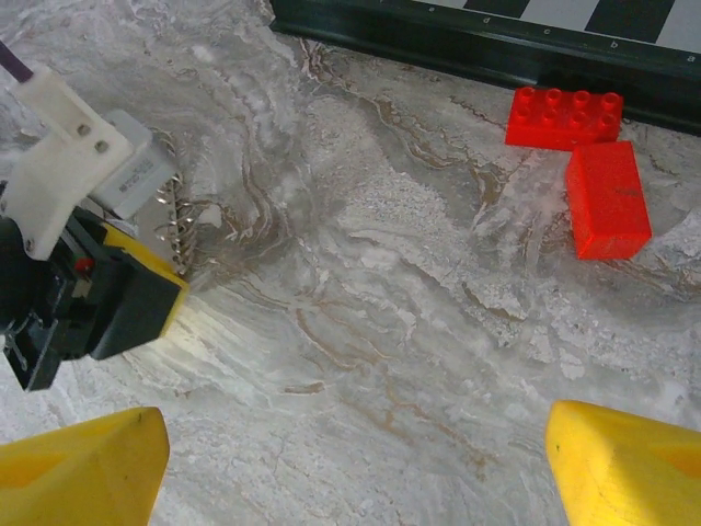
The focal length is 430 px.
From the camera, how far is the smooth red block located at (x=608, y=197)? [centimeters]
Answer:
It's about 22.6 cm away.
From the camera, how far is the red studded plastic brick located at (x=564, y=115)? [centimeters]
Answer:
It's about 26.3 cm away.
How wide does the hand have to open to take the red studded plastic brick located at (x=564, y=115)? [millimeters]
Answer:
Best guess: 36 mm.
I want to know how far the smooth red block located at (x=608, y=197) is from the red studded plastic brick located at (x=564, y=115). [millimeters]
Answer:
Roughly 68 mm in a straight line.
